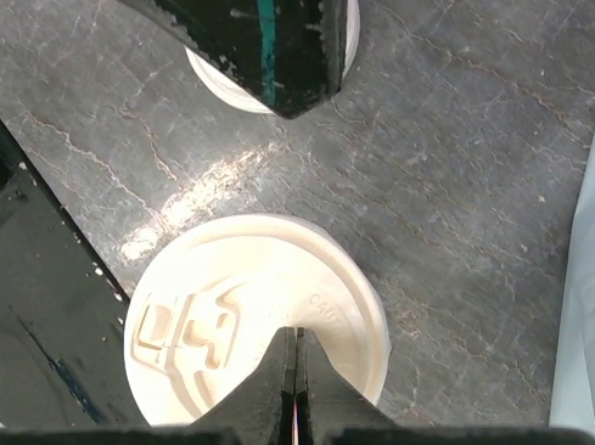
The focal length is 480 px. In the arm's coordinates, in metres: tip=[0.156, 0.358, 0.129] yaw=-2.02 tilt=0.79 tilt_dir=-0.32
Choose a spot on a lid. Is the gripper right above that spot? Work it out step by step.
Lid: at (241, 277)
Where the gripper would land: (324, 292)
Gap right in the picture ≈ -0.018 m
Gap up in the picture ≈ 0.019 m
Picture right, in the arm's axes = (cos(yaw), sin(yaw)) = (cos(-2.02), sin(-2.02)) = (-0.434, -0.901)
Picture up, in the arm's axes = (-sin(yaw), cos(yaw)) = (0.901, -0.434)
Move = gap right × picture right + gap up × picture up = -0.018 × (-0.434, -0.901) + 0.019 × (0.901, -0.434) = (0.025, 0.008) m
Goal = tip + move = (0.156, 0.358) + (0.025, 0.008) = (0.181, 0.366) m
Length of the move = √(0.025² + 0.008²) = 0.026 m
Lined up (within 0.02 m)? 0.026 ≥ 0.02, so no
